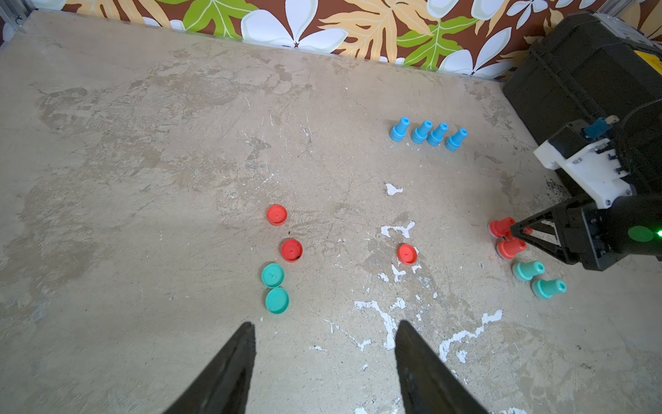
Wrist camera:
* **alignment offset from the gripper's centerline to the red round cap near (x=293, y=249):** Left 0.044 m; down 0.092 m
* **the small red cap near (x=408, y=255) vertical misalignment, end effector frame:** Down 0.122 m
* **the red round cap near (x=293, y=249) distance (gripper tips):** 0.202 m
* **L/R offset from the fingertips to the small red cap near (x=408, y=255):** Right 0.113 m
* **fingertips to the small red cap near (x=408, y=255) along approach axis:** 0.200 m
